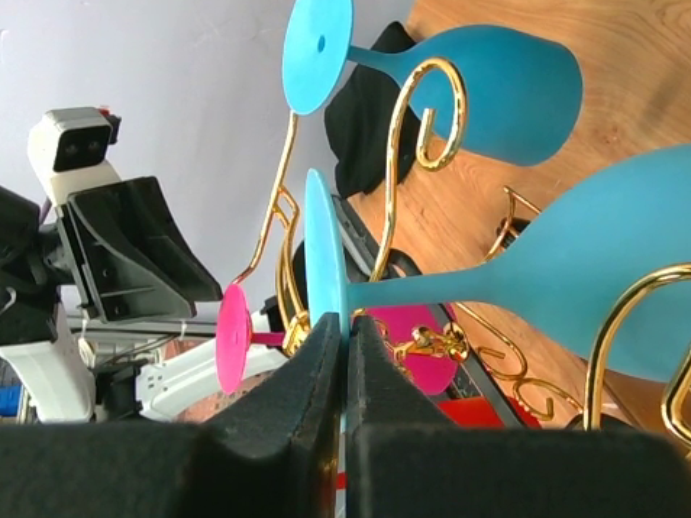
Camera-to-point (675, 51) range, in millimetres?
412mm

Find the distance between point (606, 148) and the camera. In millimetres, please.
460mm

Give me the direct distance from point (675, 51) to point (189, 401). In millimetres, please.
615mm

How much distance separates the camera from point (187, 255), in millimetres?
434mm

Distance between point (128, 371) and point (606, 148) please
In millimetres, please.
593mm

How much greater is the camera distance to point (635, 6) than to point (326, 424), in millimetres?
366mm

How far is point (635, 6) away from point (326, 424), in millimetres?
496mm

